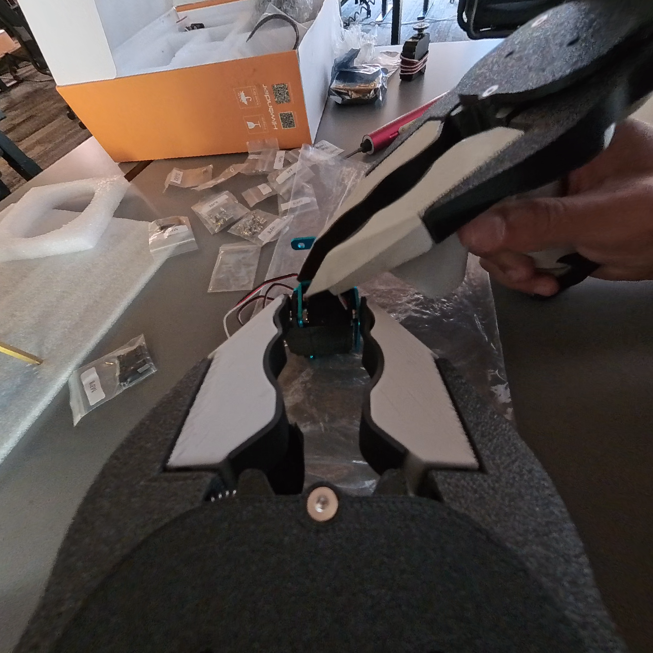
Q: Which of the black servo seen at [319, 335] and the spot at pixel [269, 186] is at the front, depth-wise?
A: The nearer one is the black servo seen at [319, 335].
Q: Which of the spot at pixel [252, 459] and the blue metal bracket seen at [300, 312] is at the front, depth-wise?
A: The nearer one is the spot at pixel [252, 459].
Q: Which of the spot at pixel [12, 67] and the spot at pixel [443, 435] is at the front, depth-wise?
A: The nearer one is the spot at pixel [443, 435].
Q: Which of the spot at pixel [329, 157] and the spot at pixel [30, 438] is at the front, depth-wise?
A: The nearer one is the spot at pixel [30, 438].
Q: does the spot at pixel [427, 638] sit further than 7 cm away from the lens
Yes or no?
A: No
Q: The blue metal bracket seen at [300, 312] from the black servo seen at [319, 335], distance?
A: Around 1.7 cm, point to point.
